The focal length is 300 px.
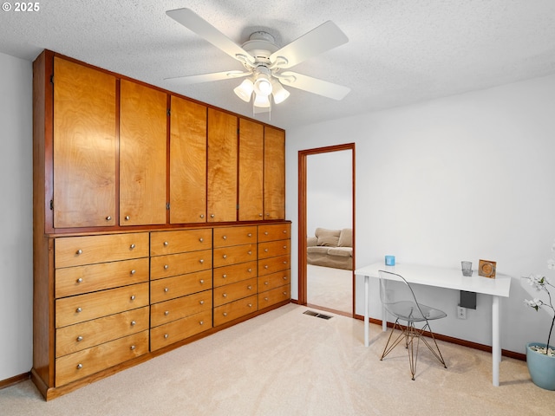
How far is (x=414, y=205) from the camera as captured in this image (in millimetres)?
3262

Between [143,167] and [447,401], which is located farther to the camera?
[143,167]

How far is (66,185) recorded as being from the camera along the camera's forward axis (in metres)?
2.24

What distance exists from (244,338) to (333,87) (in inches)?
98.2

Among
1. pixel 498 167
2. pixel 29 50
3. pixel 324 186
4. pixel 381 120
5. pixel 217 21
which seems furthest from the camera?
pixel 324 186

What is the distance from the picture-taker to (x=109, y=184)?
247 cm

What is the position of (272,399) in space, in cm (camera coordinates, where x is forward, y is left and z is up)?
(208, 3, -134)

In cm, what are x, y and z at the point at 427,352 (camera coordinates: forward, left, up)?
(276, -140, -134)

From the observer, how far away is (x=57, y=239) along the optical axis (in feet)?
6.84

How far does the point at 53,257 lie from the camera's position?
2.07 meters

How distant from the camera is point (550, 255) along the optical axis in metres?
2.54

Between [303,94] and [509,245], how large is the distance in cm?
239

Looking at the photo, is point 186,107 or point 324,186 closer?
point 186,107

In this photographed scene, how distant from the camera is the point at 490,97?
2816 mm

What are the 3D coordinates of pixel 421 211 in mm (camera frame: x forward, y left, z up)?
(3217, -1553, -42)

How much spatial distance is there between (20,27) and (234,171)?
2124 millimetres

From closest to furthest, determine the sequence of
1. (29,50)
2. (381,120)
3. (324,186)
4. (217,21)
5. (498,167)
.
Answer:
(217,21) → (29,50) → (498,167) → (381,120) → (324,186)

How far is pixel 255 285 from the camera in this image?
3682 mm

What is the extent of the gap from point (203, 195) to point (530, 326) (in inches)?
129

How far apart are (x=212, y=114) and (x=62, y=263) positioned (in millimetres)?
2023

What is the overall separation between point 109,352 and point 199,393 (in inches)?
32.4

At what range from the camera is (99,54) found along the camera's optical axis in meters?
2.20

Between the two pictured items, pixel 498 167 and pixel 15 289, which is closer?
pixel 15 289
